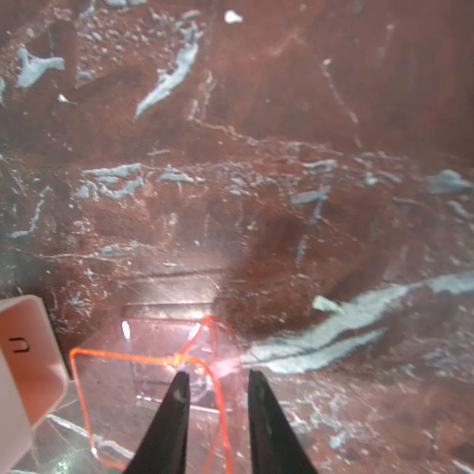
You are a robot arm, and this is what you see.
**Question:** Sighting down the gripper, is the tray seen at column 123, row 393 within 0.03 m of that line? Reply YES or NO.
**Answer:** NO

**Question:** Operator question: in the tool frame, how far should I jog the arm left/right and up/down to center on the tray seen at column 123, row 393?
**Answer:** Move 0.050 m left and 0.045 m down.

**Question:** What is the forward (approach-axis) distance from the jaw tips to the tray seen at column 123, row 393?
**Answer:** Estimated 0.027 m.

